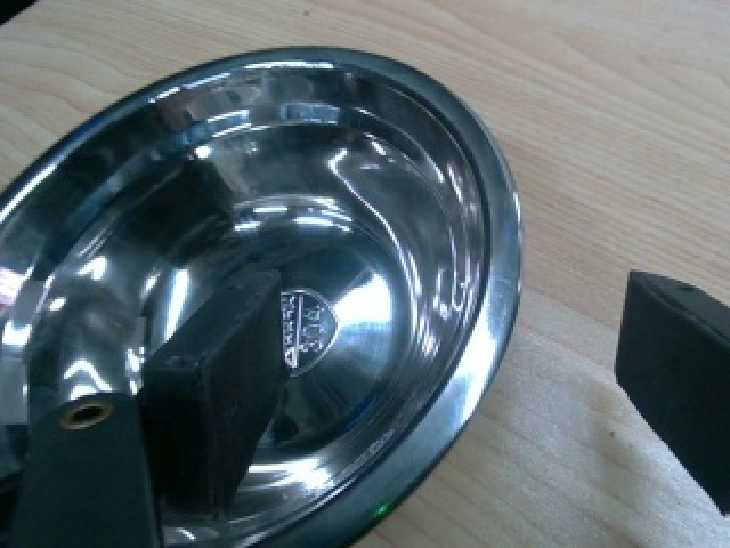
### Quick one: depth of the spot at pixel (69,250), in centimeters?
14.2

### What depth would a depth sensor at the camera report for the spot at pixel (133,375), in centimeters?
12.4

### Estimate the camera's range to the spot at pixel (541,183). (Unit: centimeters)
15.3

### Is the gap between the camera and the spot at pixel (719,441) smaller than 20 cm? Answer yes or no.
Yes

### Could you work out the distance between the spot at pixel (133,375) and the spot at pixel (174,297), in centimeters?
2.5

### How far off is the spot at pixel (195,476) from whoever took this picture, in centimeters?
6.9

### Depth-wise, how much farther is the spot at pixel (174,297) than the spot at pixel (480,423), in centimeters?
2.1

